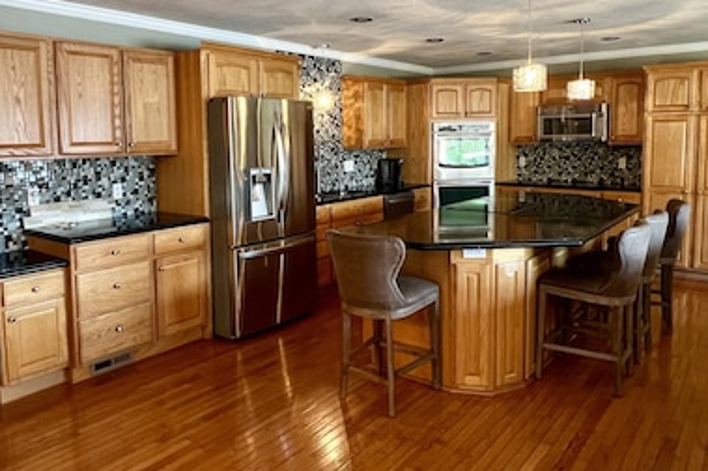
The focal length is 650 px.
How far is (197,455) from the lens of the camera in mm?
3063

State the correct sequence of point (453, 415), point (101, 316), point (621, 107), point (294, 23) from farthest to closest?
point (621, 107)
point (294, 23)
point (101, 316)
point (453, 415)

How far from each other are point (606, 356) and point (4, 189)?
3800mm

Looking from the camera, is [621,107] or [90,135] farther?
[621,107]

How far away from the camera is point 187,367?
428 cm

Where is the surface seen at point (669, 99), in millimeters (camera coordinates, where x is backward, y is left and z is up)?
(-6420, -3122, 1336)

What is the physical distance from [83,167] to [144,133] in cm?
49

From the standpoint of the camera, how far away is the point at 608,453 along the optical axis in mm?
3016

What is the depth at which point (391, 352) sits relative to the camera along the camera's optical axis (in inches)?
135

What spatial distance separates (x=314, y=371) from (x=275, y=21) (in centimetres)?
272

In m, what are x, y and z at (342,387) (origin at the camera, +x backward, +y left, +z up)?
(-3.70, 0.06, -0.88)

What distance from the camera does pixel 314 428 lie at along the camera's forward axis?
3323 millimetres

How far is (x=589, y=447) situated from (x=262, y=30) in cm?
411

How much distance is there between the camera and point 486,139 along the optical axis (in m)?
7.59

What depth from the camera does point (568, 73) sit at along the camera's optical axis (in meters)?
7.43

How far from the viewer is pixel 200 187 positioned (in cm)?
476

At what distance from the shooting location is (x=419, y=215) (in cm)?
455

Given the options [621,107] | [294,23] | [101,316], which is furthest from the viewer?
[621,107]

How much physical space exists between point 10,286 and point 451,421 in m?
2.54

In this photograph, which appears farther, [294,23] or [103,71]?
[294,23]

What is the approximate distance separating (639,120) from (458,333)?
4.34 meters

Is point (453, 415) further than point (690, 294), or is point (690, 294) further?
point (690, 294)

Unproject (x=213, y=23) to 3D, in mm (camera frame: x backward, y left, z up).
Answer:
(-5117, 1098, 1659)
